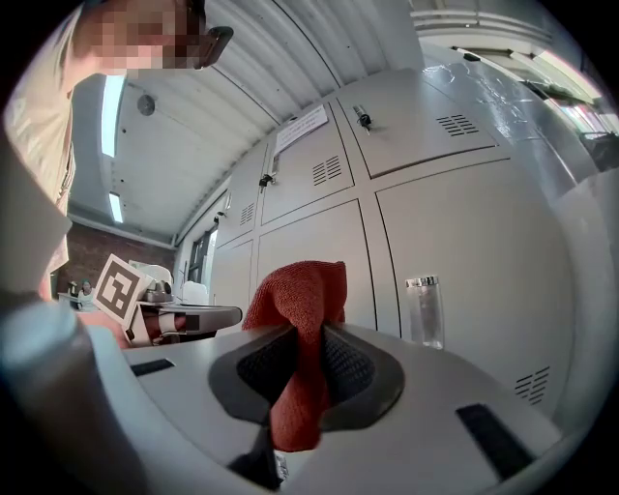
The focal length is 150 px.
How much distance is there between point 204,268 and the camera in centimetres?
271.6

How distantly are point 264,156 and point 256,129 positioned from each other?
135.5 centimetres

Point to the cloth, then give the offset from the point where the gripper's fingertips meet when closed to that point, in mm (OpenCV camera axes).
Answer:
[302, 289], offset (1, -23, -4)

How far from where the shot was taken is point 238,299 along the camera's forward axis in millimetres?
363

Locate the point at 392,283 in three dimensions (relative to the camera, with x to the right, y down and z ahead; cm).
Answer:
(11.2, 4.9, 18.2)

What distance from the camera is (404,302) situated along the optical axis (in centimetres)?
16.6

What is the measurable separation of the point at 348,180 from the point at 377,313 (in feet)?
0.774

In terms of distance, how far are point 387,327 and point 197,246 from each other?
4444 mm

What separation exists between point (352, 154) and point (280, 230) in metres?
0.230

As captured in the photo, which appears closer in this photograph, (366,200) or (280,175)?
(366,200)

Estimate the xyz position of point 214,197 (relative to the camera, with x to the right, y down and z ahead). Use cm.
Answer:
(-152.6, -79.3, 201.6)

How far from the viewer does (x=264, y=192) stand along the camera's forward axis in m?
0.421

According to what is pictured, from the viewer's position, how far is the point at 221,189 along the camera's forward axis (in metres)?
1.868

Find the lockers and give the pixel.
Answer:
[455, 242]

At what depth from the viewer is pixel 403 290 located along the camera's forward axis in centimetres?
17.1

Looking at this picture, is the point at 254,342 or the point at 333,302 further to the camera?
the point at 333,302

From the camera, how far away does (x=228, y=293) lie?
1.309ft

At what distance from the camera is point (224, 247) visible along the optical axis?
19.03 inches

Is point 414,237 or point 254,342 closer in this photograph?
point 254,342
